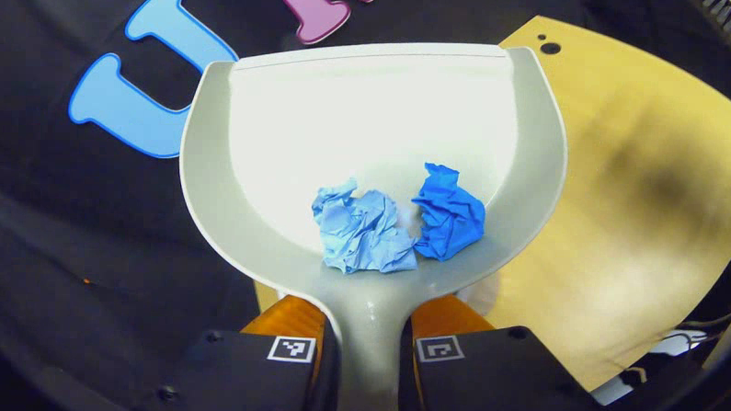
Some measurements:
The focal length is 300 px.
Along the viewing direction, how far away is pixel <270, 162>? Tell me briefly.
144 mm, roughly.
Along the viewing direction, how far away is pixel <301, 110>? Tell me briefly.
141 mm, roughly.
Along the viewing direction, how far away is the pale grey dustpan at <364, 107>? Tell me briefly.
141 mm, roughly.
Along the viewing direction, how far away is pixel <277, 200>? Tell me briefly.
144 mm, roughly.
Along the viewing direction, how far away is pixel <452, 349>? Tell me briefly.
76 mm, roughly.
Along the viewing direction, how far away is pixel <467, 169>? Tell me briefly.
142 mm, roughly.
